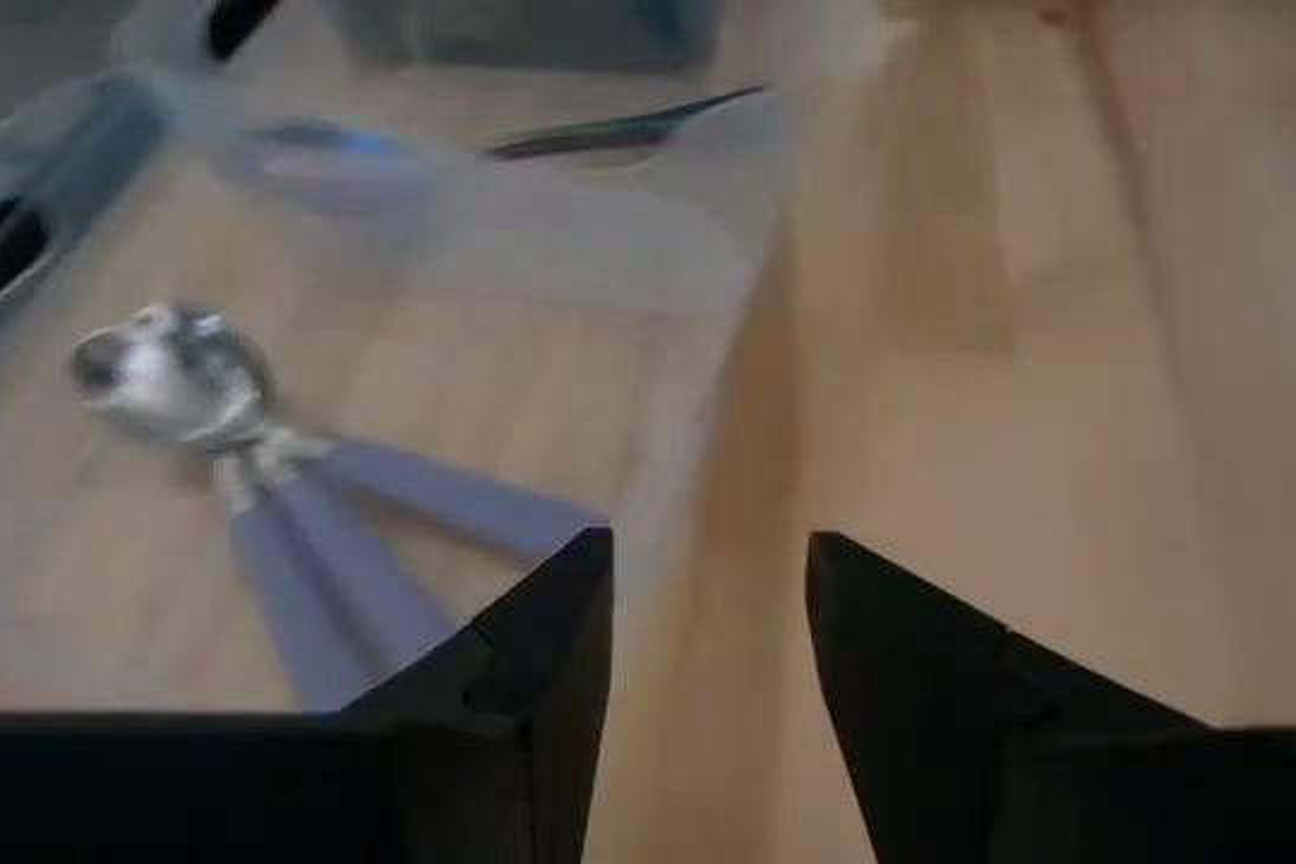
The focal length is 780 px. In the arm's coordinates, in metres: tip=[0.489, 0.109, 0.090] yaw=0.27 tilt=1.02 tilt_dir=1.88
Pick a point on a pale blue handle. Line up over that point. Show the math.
Pale blue handle: pixel (522, 519)
Where the gripper would land: (718, 763)
Offset right in the image ≈ -0.050 m
Offset up in the image ≈ 0.062 m
Image right, in the arm's axes = (cos(yaw), sin(yaw)) = (cos(0.27), sin(0.27)) = (0.964, 0.267)
Image up, in the arm's axes = (-sin(yaw), cos(yaw)) = (-0.267, 0.964)
Move = offset right * image right + offset up * image up = -0.050 * (0.964, 0.267) + 0.062 * (-0.267, 0.964) = (-0.065, 0.046) m
Target = tip + move = (0.489, 0.109) + (-0.065, 0.046) = (0.424, 0.155) m
Distance to move = sqrt((-0.065)^2 + 0.046^2) = 0.080 m
Lined up to begin with (within 0.02 m)? 0.080 >= 0.02, so no
